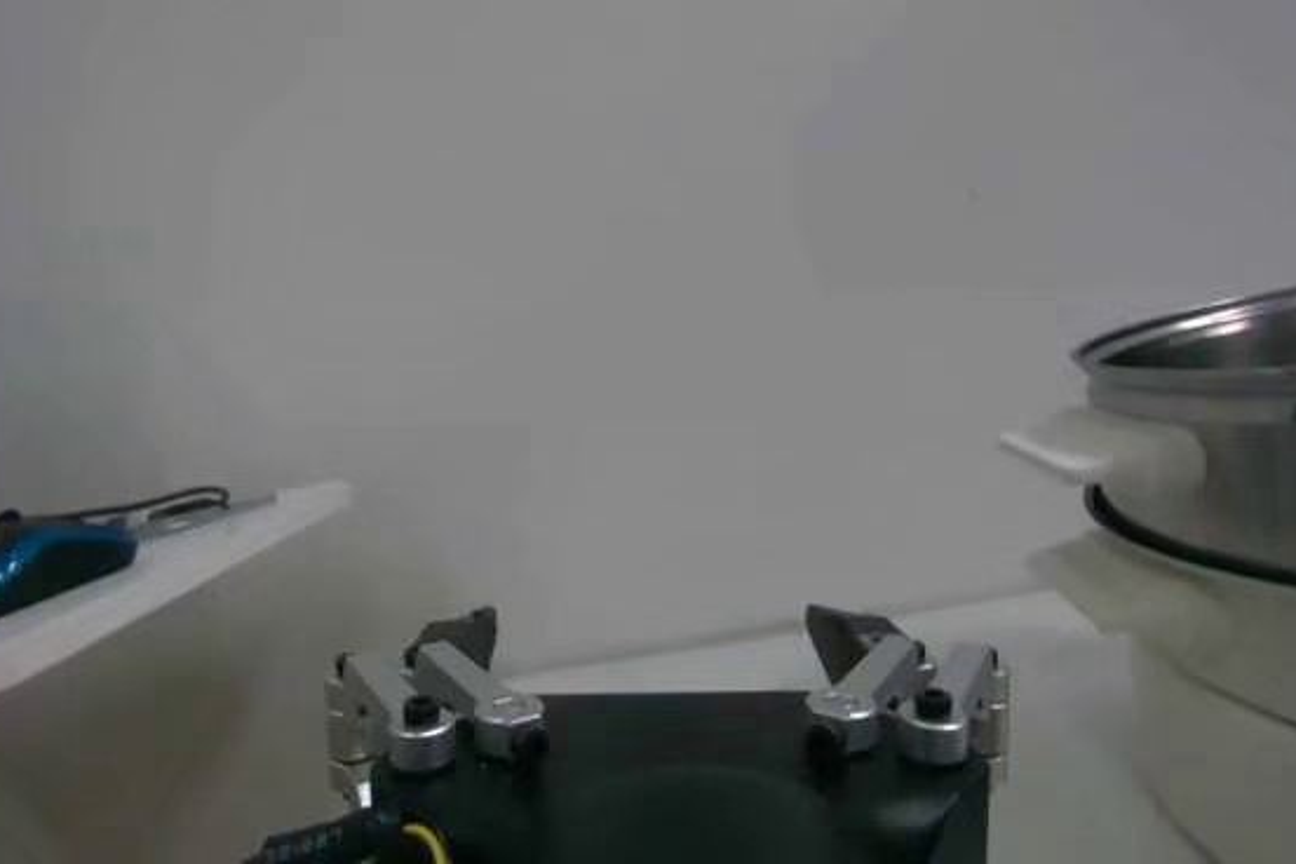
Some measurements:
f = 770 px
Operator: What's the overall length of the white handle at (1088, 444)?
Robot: 0.082 meters
